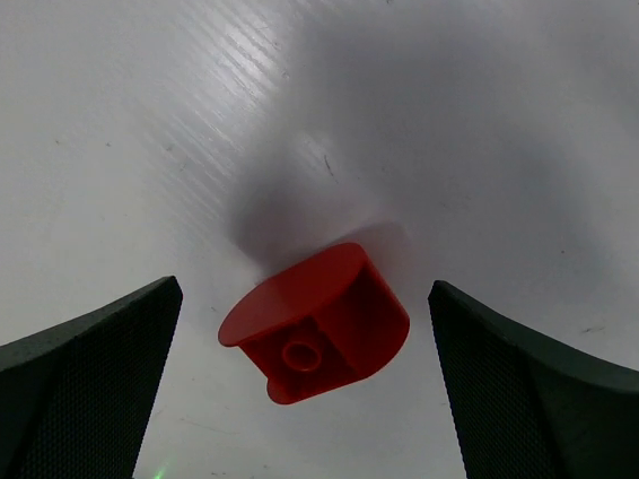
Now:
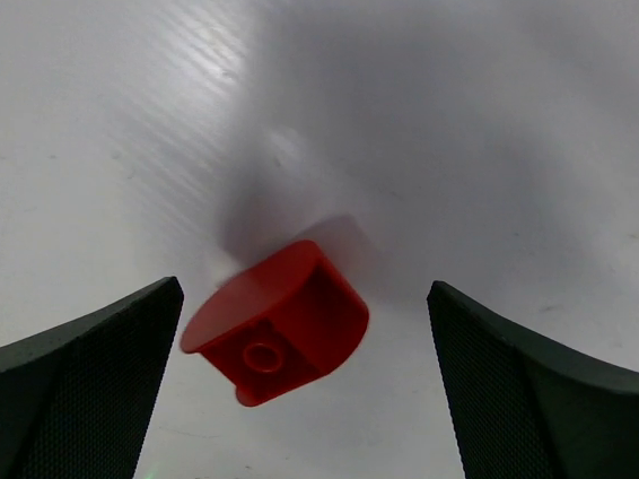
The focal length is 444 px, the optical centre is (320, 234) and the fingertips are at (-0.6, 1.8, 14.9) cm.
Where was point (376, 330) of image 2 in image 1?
[412, 337]
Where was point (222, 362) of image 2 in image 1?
[261, 357]
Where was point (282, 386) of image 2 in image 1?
[319, 387]
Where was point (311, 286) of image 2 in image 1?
[355, 288]
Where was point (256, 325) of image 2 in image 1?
[300, 323]
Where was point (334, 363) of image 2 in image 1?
[374, 366]
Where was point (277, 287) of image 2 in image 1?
[322, 286]
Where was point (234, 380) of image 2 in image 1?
[269, 376]
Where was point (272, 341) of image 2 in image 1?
[313, 340]
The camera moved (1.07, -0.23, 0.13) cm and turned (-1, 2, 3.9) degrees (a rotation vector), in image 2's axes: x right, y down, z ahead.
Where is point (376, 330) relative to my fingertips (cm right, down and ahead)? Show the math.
Match in image 1: (412, 337)
Lens distortion: small
Corrected for the turn = (412, 337) rotated by (1, -2, -3.9) degrees = (402, 322)
Disparity in x = 402 - 376 = 26 px
Pixels from centre = 402 - 320 = 82 px
Depth = (focal length × move right - pixels from centre × move ahead) / disparity = (444 × 1.07 - 82 × 0.13) / 26 = (475.08 - 10.66) / 26 = 464.42 / 26 = 17.9 cm
Right of the camera = (x - centre x) × depth / focal length = (376 - 320) × 17.9 / 444 = 2.3 cm
Down from the camera = (y - centre y) × depth / focal length = (330 - 234) × 17.9 / 444 = 3.9 cm
Offset = (right, down, depth) - fingertips = (2.3, 3.9, 17.9) - (-0.6, 1.8, 14.9) = (2.9, 2.1, 3.0) cm
Is that point where the fingertips would close? no
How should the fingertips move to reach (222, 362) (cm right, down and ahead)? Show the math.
Match in image 1: (261, 357)
Lens distortion: small
Corrected for the turn = (261, 357) rotated by (1, -2, -3.9) degrees = (254, 354)
Disparity in x = 254 - 222 = 32 px
Pixels from centre = 254 - 320 = -66 px
Depth = (focal length × move right - pixels from centre × move ahead) / disparity = (444 × 1.07 - (-66) × 0.13) / 32 = (475.08 - (-8.58)) / 32 = 483.66 / 32 = 15.1 cm
Right of the camera = (x - centre x) × depth / focal length = (222 - 320) × 15.1 / 444 = -3.3 cm
Down from the camera = (y - centre y) × depth / focal length = (362 - 234) × 15.1 / 444 = 4.4 cm
Offset = (right, down, depth) - fingertips = (-3.3, 4.4, 15.1) - (-0.6, 1.8, 14.9) = (-2.7, 2.6, 0.2) cm
Is that point where the fingertips would close? maybe
